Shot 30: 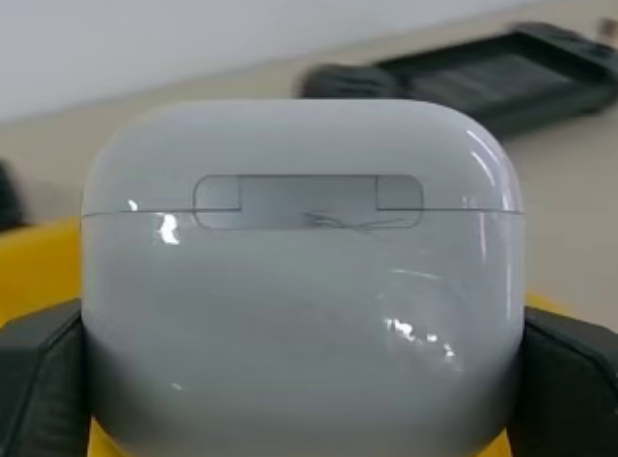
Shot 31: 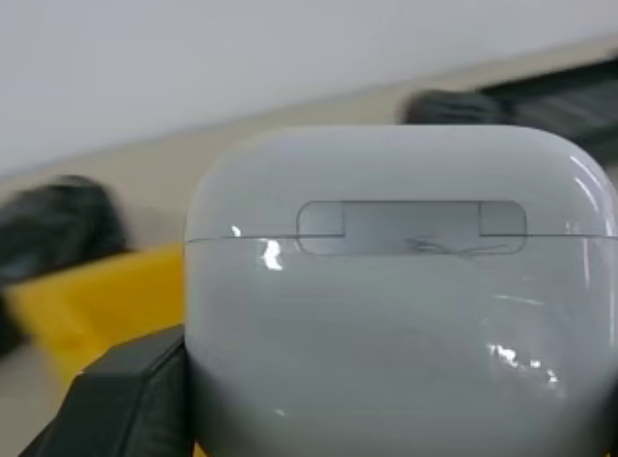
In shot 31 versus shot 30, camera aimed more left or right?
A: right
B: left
B: left
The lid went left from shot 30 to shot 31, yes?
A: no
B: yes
A: no
